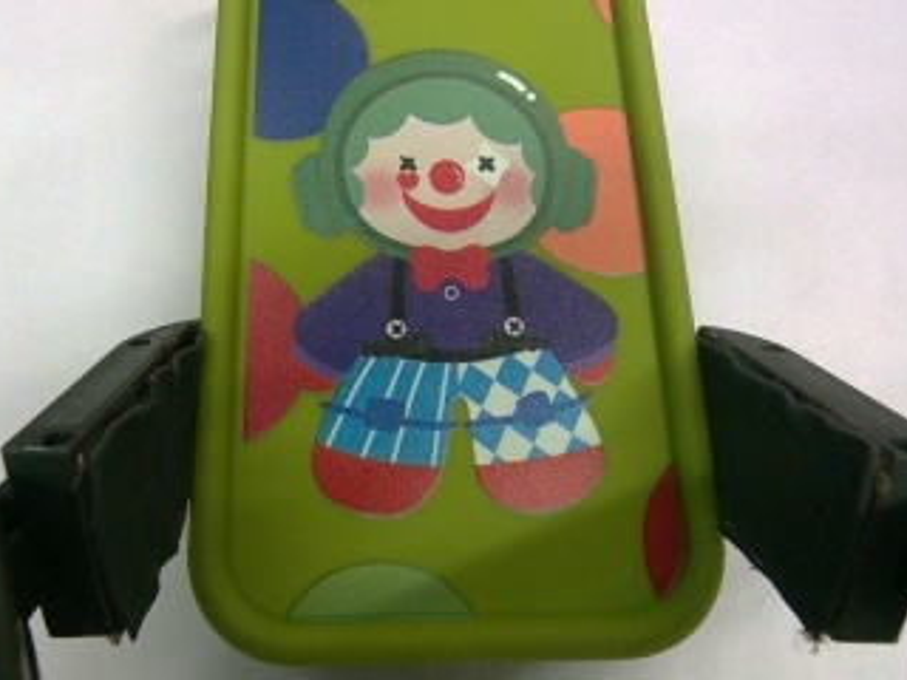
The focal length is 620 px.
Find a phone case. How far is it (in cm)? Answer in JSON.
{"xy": [452, 497], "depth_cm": 8.1}
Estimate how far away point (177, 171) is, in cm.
15.5
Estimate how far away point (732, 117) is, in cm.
15.1
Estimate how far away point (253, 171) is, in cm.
9.1
